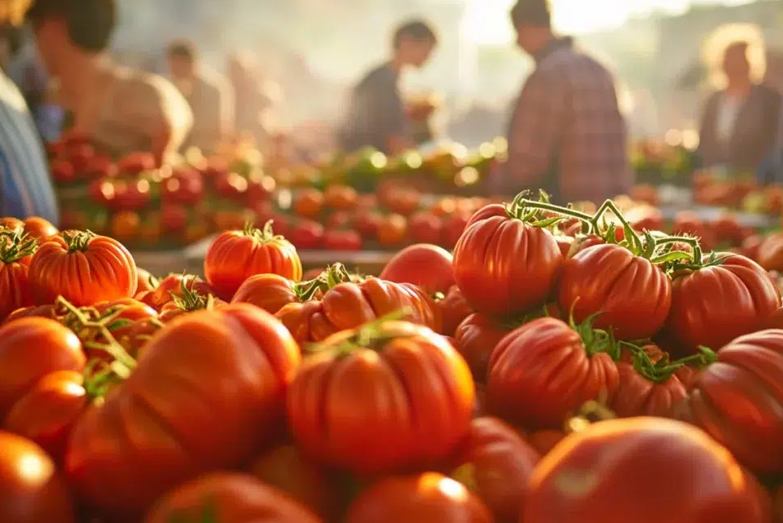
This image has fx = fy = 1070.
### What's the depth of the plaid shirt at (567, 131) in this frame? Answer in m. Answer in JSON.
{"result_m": 3.70}

